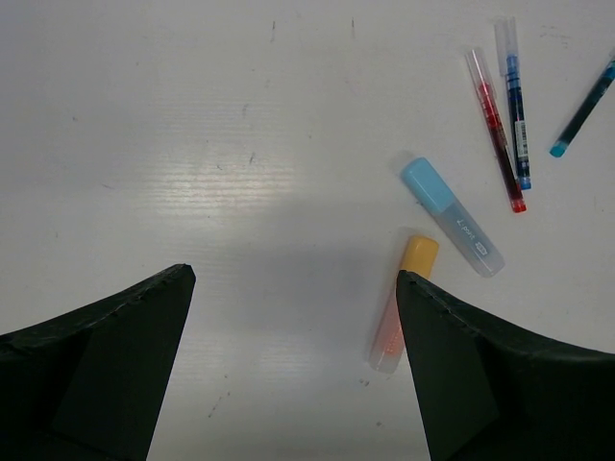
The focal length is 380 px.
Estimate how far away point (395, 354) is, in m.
0.316
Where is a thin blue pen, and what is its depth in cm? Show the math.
Pixel: (504, 26)
Edge pixels: (504, 19), (521, 188)
Span in the image = √((521 - 504)² + (188 - 19)²) = 170 px
Actual span ≈ 14.1 cm
Depth = focal length · actual span / span in the image = 380 · 14.1 / 170 = 31.5 cm
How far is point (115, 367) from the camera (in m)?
0.093
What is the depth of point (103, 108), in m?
0.294
